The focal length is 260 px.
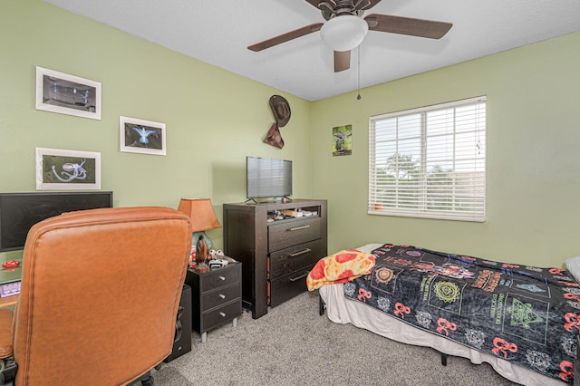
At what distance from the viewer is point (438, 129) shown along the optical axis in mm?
3115

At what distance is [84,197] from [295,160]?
270 cm

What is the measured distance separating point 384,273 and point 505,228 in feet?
4.83

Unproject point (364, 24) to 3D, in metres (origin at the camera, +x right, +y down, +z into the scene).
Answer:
(0.42, -0.95, 1.49)

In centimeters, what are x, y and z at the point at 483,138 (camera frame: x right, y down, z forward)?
(207, -59, 282)

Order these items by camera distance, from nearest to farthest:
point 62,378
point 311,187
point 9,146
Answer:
point 62,378
point 9,146
point 311,187

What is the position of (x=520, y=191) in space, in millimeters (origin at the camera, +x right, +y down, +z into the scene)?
(2280, -13, 2607)

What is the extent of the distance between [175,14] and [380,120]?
2.64 meters

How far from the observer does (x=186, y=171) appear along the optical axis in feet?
8.95

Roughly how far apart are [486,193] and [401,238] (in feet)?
3.41

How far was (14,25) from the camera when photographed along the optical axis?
5.93 ft

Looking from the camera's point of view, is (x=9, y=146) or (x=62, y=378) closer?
(x=62, y=378)

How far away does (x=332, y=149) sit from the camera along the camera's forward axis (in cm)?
402

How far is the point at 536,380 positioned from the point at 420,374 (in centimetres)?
66

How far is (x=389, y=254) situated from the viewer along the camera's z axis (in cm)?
280

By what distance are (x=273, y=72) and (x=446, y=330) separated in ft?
10.0

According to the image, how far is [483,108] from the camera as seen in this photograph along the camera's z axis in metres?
2.82

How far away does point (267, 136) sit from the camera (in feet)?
11.6

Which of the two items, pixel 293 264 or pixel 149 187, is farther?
pixel 293 264

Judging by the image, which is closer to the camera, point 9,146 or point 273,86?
point 9,146

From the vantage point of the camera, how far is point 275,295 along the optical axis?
9.32 ft

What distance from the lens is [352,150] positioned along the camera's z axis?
12.5 ft

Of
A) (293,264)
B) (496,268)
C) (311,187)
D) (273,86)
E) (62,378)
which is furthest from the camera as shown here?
(311,187)
